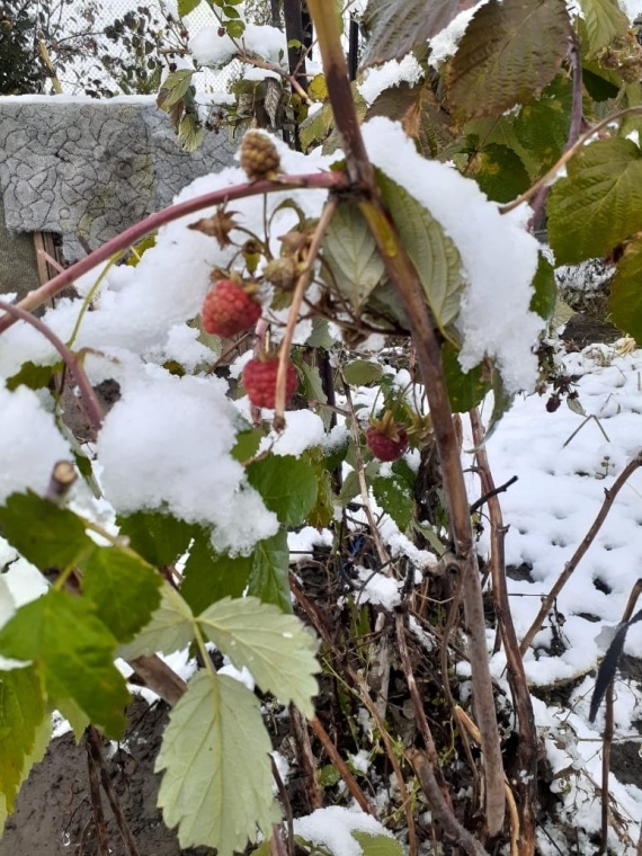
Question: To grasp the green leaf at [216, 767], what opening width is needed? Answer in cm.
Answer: 3.7

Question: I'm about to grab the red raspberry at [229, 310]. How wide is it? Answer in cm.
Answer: 1.9

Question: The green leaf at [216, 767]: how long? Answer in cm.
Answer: 6.1

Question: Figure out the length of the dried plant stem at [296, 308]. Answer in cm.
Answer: 7.2

